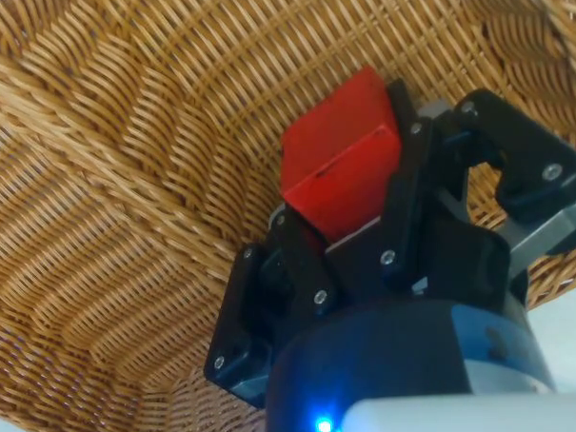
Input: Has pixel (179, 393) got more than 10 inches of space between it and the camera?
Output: yes
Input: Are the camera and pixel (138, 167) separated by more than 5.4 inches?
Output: yes
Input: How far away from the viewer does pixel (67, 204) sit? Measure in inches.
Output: ~12.7 inches
